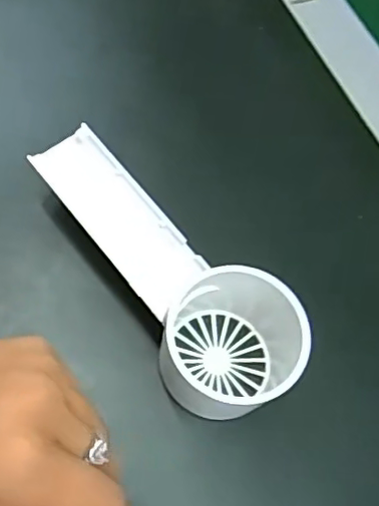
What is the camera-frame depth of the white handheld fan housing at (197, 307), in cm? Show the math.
Opposite edges: (82, 125), (255, 411)
Real size across the line of sight ≈ 15.7 cm
Size in pixels = √((255 - 82)² + (411 - 125)²) = 334 px
Focal length ≈ 590 px
Depth = focal length × real size / size in pixels = 590 × 15.7 / 334 = 27.7 cm
